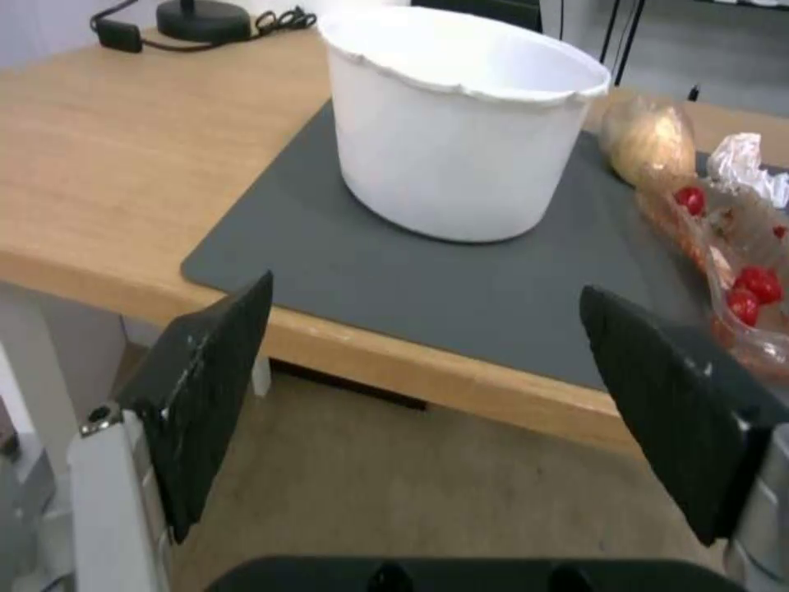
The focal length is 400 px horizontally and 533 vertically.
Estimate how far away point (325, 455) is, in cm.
108.1
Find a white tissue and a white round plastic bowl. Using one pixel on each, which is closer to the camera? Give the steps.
White tissue: at (735, 161), depth ~ 43.6 cm
White round plastic bowl: at (461, 109), depth ~ 24.7 cm
Comparison: 24.7 < 43.6
Closer to the camera: white round plastic bowl
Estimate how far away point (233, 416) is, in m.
0.100
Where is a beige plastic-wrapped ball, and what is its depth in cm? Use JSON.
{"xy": [648, 145], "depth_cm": 40.3}
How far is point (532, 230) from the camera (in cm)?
33.6
